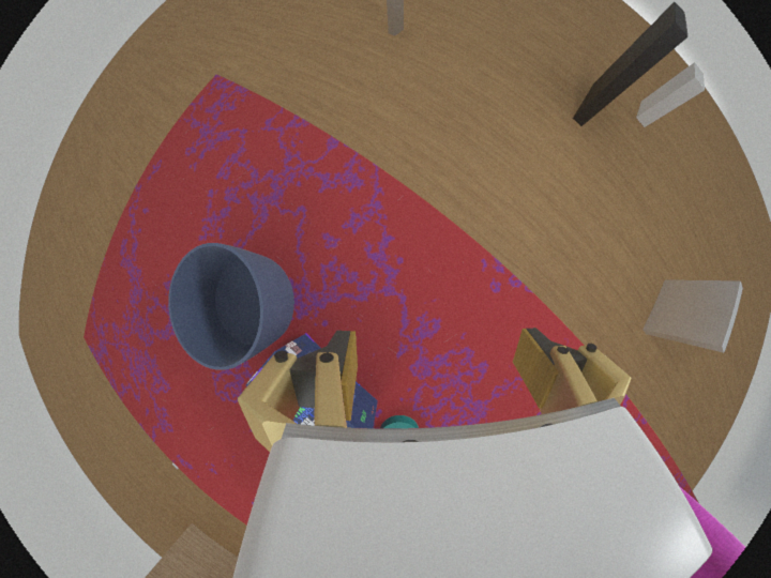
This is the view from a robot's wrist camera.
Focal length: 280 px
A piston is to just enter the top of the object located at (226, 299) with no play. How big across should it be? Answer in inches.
4.7 inches
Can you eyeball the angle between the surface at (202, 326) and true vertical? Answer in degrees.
3°
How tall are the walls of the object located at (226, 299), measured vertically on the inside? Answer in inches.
3.2 inches
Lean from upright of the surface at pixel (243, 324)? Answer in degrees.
90°
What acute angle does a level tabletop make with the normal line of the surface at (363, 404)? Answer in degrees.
0°
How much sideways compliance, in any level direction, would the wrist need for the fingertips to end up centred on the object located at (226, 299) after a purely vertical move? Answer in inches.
7.9 inches
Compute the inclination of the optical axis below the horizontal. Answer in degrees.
87°
